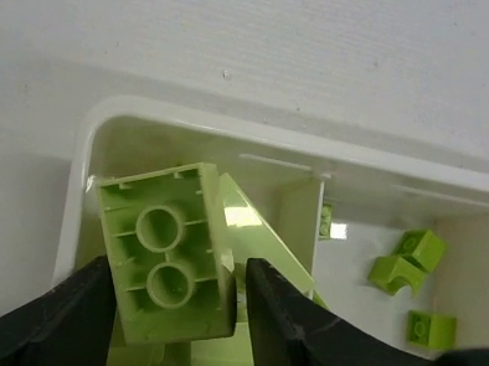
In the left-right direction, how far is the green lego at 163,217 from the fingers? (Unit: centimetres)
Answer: left 0.6 centimeters
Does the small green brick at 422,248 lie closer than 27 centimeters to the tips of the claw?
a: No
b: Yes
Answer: b
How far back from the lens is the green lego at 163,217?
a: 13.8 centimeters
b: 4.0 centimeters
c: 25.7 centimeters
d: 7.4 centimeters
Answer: a
